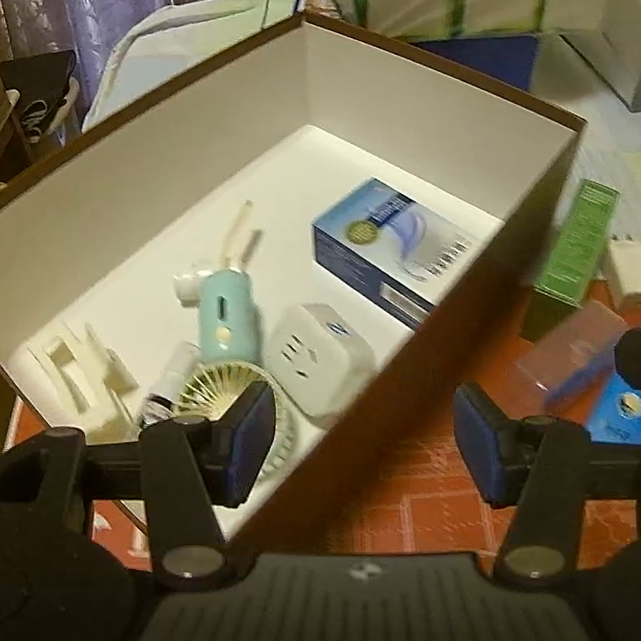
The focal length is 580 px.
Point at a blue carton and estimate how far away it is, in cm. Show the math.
Pixel: (387, 245)
Opposite edges: (357, 292), (419, 203)
Size in pixels = √((419 − 357)² + (292 − 203)²) = 108 px
Actual size ≈ 7.5 cm
Depth = focal length × actual size / size in pixels = 580 × 7.5 / 108 = 40.3 cm
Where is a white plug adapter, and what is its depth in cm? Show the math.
Pixel: (322, 354)
Opposite edges: (285, 390), (350, 325)
Size in pixels = √((350 − 285)² + (390 − 325)²) = 92 px
Actual size ≈ 5.4 cm
Depth = focal length × actual size / size in pixels = 580 × 5.4 / 92 = 34.0 cm
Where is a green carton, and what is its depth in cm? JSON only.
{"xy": [575, 245], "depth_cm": 36.7}
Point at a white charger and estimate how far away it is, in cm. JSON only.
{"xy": [635, 268], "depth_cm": 39.8}
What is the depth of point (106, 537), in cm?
27.7
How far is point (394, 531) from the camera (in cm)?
29.4
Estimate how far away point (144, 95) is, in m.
0.357
